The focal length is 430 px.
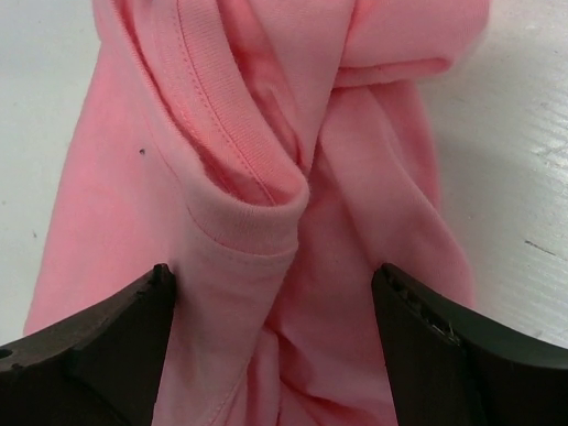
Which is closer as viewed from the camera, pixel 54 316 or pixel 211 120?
pixel 211 120

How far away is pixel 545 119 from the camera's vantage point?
13.2 centimetres

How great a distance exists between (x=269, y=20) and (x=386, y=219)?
6.9cm

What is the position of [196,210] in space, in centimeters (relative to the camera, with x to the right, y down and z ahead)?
(-2.3, -0.1, 11.6)

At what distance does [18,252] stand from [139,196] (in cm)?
15.5

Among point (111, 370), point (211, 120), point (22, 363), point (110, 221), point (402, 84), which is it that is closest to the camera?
point (22, 363)

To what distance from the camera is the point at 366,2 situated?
0.121 meters

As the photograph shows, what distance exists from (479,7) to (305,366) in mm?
124

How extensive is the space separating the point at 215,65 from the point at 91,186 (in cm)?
7.9

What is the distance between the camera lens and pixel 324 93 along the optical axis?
12.6 cm

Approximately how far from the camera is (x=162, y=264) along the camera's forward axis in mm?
143

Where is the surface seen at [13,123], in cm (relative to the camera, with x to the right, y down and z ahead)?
(-15.3, -5.1, 24.0)

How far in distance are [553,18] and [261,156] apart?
0.315 ft

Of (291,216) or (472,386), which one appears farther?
(291,216)

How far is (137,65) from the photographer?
12.5cm

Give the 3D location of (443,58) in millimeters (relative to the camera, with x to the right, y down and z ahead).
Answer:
(46, -45, 125)

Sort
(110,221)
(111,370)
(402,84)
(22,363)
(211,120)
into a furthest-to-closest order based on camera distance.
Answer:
(110,221) → (402,84) → (211,120) → (111,370) → (22,363)

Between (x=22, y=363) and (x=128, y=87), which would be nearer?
(x=22, y=363)

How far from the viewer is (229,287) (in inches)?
4.98

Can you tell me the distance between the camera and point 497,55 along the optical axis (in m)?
0.134

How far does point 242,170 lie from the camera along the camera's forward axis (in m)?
0.117

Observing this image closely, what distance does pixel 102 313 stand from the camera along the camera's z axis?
0.098 meters

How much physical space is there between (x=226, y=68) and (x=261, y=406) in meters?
0.112
